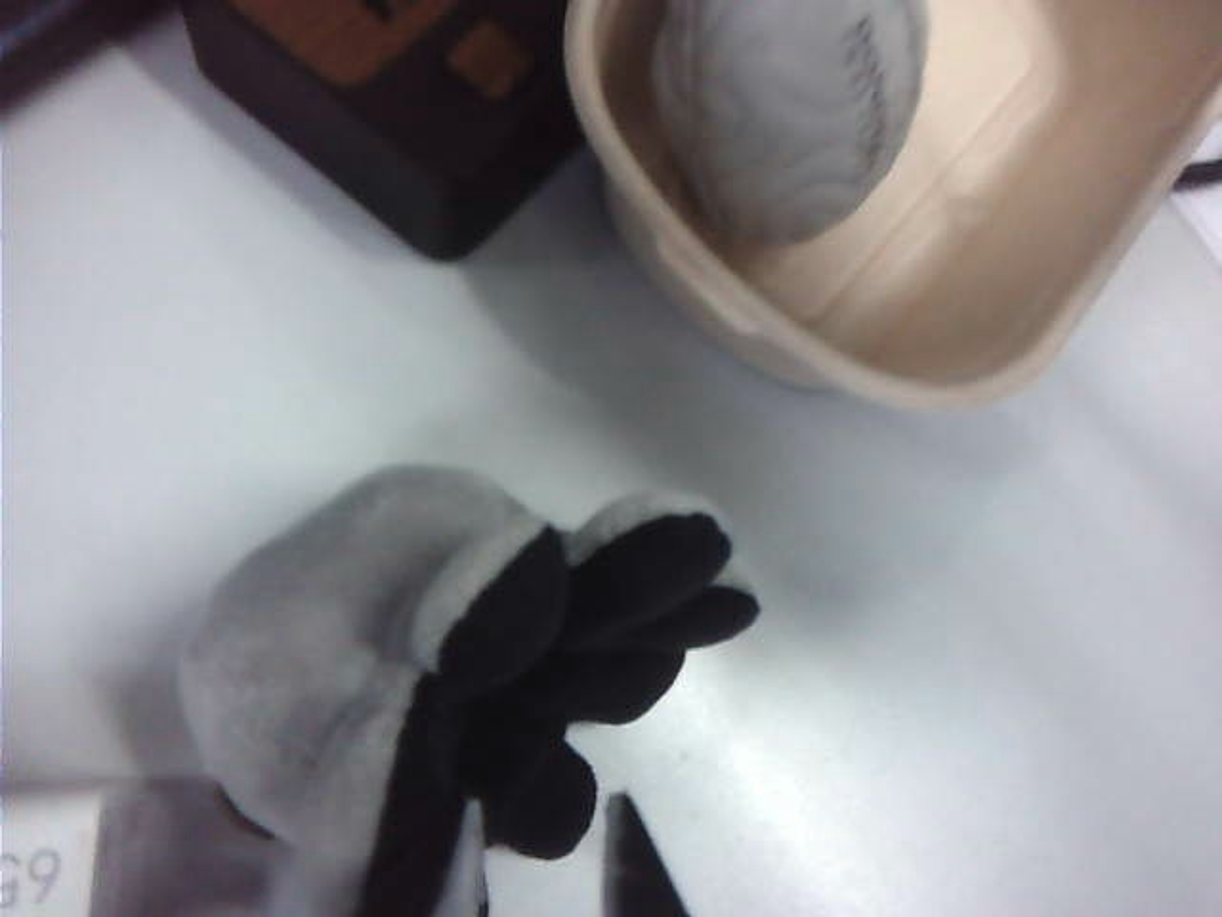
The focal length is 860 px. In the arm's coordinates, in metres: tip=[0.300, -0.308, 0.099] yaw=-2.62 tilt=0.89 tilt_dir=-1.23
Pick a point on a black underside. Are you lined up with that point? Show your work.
Black underside: at (571, 669)
Where the gripper would land if it went straight down: (512, 803)
Gap right in the image ≈ 0.008 m
Gap up in the image ≈ 0.018 m
Image right, in the arm's axes = (cos(yaw), sin(yaw)) = (cos(-2.62), sin(-2.62)) = (-0.867, -0.498)
Image up, in the arm's axes = (-sin(yaw), cos(yaw)) = (0.498, -0.867)
Move = gap right * image right + gap up * image up = 0.008 * (-0.867, -0.498) + 0.018 * (0.498, -0.867) = (0.002, -0.020) m
New position = tip + move = (0.300, -0.308) + (0.002, -0.020) = (0.302, -0.328) m
Distance to move = sqrt(0.002^2 + (-0.020)^2) = 0.02010 m
Lined up (within 0.02 m)? 0.02010 >= 0.02, so no
